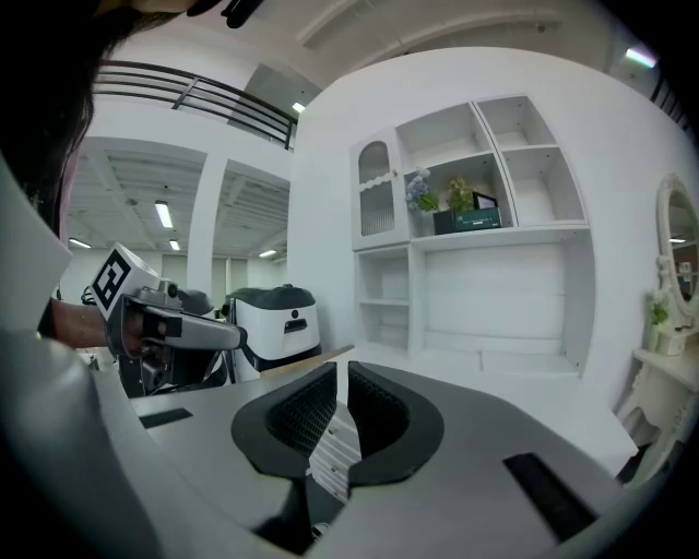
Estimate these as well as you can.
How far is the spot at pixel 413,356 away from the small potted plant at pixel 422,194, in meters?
0.688
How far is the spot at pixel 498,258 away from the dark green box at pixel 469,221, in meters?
0.295
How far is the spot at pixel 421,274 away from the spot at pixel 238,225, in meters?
4.003
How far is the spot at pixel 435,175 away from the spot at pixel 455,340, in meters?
0.793
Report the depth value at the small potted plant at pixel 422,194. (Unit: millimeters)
595
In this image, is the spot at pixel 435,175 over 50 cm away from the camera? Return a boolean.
True
